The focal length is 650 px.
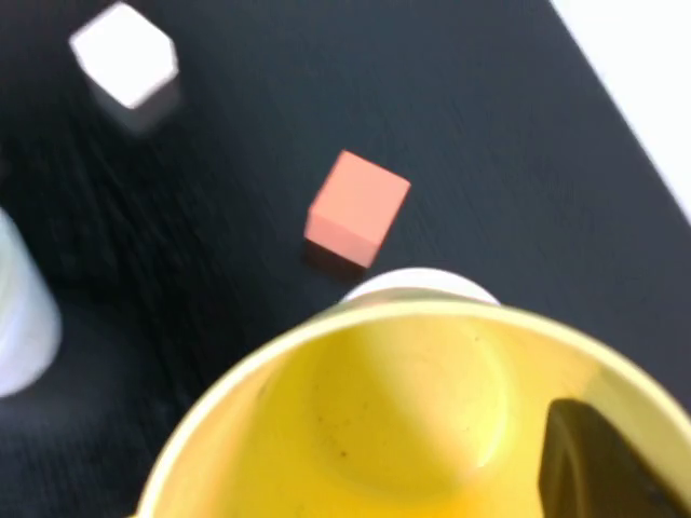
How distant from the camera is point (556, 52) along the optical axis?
42.8 centimetres

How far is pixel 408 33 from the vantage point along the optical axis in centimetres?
41.8

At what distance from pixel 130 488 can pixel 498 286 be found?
0.22 meters

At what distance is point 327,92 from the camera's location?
397 mm

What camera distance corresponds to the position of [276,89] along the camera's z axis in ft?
1.29

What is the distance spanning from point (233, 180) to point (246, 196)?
0.040ft

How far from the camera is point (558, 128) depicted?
0.41 metres

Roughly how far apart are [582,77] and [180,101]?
254 mm

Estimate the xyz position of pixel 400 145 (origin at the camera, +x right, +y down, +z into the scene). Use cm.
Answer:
(3.8, -7.3, 39.3)

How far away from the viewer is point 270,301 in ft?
1.15

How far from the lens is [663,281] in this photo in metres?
0.39

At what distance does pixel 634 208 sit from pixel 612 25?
13.1cm

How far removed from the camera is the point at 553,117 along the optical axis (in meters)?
0.41

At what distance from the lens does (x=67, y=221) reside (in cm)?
35.1

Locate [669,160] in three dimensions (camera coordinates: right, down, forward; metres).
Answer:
(0.209, -0.067, 0.413)

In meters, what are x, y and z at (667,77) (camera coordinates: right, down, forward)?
(0.216, -0.124, 0.430)

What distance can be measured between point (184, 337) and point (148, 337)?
0.059 feet

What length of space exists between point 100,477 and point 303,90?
0.792 feet
